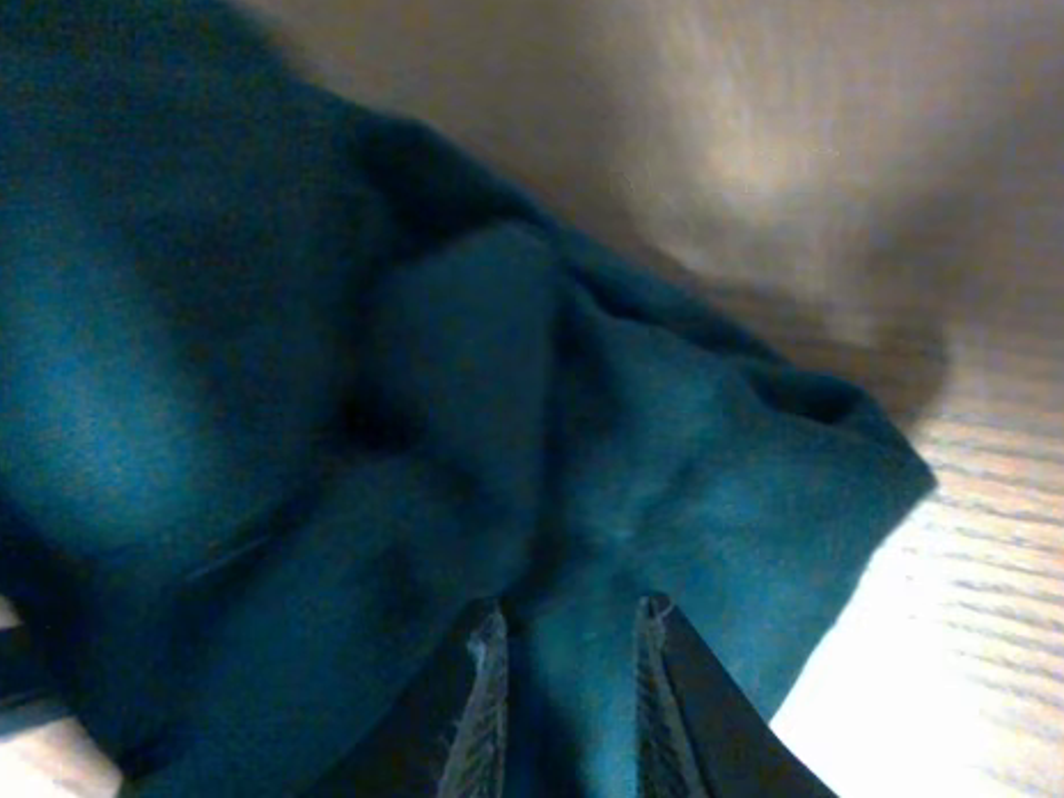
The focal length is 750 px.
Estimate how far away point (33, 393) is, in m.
0.112
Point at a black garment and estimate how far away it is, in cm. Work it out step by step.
Pixel: (308, 407)
Endpoints: (87, 727), (443, 141)
Size in the image = √((443 - 87)² + (727 - 141)²) = 686 px
Actual size ≈ 13.2 cm
Depth = focal length × actual size / size in the image = 750 × 13.2 / 686 = 14.4 cm
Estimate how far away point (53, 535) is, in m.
0.117
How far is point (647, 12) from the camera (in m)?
0.155
